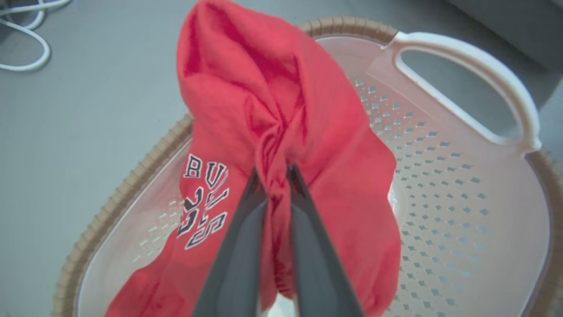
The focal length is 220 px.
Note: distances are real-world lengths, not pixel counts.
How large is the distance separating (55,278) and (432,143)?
477 millimetres

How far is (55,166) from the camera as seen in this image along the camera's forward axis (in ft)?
0.964

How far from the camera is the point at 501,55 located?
0.987 ft

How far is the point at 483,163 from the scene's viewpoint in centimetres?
15.4

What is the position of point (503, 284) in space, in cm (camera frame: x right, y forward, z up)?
(14.3, 12.9, -8.6)

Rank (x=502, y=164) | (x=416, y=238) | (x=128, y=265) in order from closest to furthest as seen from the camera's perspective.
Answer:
(x=502, y=164) → (x=128, y=265) → (x=416, y=238)

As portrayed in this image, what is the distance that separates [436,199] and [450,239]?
37mm

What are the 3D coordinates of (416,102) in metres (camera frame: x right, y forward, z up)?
(0.104, 0.165, 0.038)

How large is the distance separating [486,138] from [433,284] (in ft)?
0.395

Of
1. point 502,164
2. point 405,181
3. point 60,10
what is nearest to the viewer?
point 502,164

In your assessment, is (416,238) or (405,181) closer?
(416,238)

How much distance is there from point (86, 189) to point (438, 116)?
41.8 cm

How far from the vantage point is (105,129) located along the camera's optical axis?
0.303 meters

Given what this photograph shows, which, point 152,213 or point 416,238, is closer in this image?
point 152,213

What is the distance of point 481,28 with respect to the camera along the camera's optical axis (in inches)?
12.40

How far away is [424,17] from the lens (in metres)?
0.326

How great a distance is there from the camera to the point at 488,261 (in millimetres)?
143

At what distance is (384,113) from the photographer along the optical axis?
194 mm

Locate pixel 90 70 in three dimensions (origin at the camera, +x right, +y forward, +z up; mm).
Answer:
(-294, 318, 125)

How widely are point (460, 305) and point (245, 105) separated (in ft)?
0.641

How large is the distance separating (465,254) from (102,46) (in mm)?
515

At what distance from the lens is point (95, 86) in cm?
31.3

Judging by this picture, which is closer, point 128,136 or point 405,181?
point 405,181
